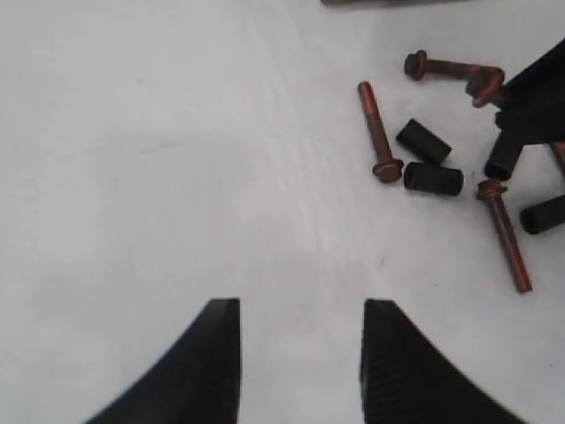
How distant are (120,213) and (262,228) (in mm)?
75

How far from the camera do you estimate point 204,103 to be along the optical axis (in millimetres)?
331

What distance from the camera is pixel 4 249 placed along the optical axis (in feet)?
0.928

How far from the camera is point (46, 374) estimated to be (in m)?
0.265

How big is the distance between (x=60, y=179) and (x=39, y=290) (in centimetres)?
5.9

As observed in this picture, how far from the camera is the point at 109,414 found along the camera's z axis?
0.077 meters

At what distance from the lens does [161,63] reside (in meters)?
0.337

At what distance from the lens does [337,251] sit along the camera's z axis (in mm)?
308

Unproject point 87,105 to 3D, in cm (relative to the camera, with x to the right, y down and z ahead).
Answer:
(-10.9, -6.0, 31.9)

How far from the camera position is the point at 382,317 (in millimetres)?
106

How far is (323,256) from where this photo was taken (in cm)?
30.5

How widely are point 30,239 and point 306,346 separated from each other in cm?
14.6

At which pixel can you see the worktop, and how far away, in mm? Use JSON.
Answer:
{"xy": [102, 112], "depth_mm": 319}

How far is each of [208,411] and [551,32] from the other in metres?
0.411

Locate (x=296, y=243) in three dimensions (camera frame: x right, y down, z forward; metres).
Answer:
(0.008, 0.017, 0.306)
